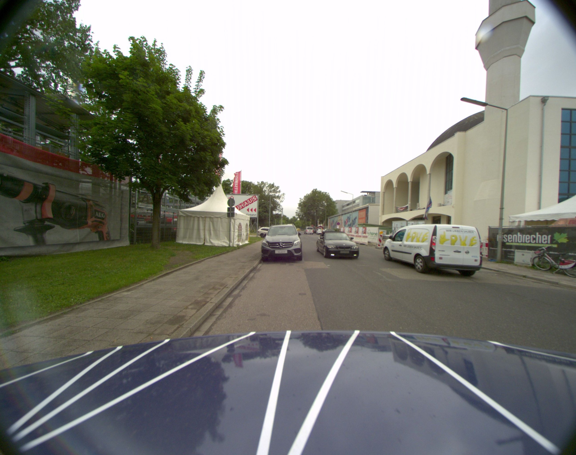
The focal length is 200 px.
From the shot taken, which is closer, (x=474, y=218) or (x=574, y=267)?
(x=574, y=267)

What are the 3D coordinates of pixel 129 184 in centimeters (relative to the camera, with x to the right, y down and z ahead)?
(-867, -245, 1095)

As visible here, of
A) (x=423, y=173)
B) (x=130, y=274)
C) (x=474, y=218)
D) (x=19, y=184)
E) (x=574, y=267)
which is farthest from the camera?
(x=423, y=173)

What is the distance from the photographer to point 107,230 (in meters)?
9.74

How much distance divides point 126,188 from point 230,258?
6569 mm

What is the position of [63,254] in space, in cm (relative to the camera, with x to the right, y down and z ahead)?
(-882, 95, 792)

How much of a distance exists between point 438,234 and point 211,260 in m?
8.85

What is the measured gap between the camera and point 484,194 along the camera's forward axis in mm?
17566

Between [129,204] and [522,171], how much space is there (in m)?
26.8

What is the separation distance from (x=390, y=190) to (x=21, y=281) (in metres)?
42.3

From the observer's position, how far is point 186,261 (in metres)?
8.56

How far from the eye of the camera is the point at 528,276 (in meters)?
8.44

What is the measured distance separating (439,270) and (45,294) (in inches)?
390

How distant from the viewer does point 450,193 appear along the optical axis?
77.7 ft

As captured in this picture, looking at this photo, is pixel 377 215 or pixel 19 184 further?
pixel 377 215

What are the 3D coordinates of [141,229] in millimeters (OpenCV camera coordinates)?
(-8794, 1, 12085)

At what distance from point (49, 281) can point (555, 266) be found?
17366 millimetres

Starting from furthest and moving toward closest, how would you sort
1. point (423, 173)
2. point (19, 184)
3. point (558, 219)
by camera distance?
point (423, 173)
point (558, 219)
point (19, 184)

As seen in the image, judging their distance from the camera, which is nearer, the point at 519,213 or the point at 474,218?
the point at 519,213

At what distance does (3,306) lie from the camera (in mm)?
3680

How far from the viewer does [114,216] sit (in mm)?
10094

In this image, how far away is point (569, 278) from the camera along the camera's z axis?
26.1ft

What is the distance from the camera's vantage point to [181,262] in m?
8.51
